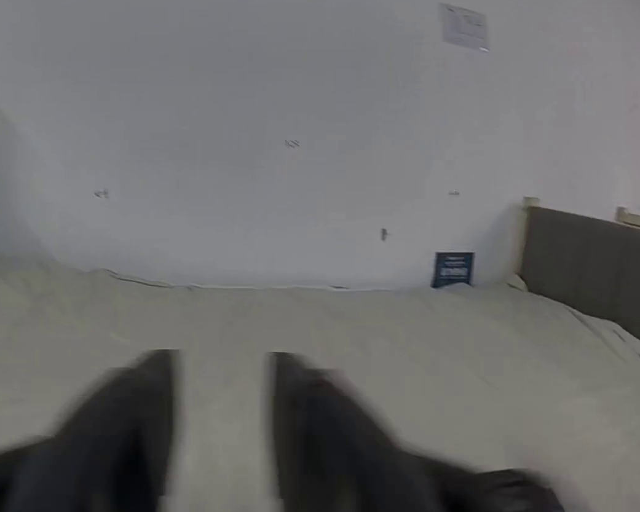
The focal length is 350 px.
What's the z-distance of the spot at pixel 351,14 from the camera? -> Roughly 101.0 centimeters from the viewpoint.
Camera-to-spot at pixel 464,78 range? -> I'd estimate 114.6 centimeters.
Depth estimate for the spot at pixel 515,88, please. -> Close to 119.9 centimeters.
